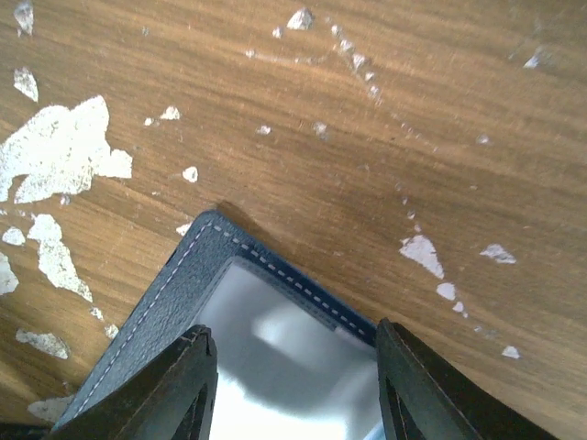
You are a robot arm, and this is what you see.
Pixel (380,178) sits 9.5 centimeters from the camera.
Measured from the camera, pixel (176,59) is 10.0 centimeters away.
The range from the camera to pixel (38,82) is 10.7 centimeters.
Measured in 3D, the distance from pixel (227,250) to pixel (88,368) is 6.2 centimeters.
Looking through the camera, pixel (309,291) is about 9.7 centimeters away.
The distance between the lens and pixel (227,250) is 10.0 centimeters.
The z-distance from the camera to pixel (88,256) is 11.0 centimeters.
